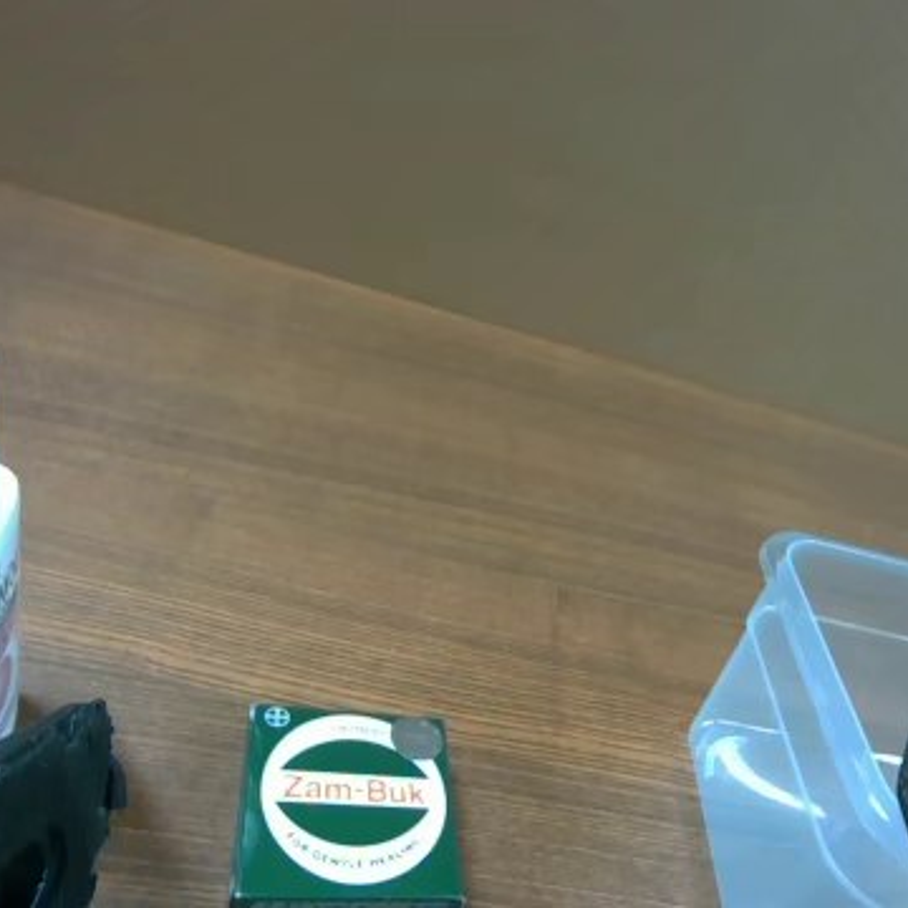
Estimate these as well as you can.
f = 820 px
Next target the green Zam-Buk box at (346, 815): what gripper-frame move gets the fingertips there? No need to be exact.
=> 48 millimeters left, 125 millimeters down and 95 millimeters forward
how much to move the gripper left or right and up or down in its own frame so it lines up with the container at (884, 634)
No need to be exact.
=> 144 millimeters right and 130 millimeters down
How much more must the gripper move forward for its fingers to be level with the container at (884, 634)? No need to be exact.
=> around 185 millimeters
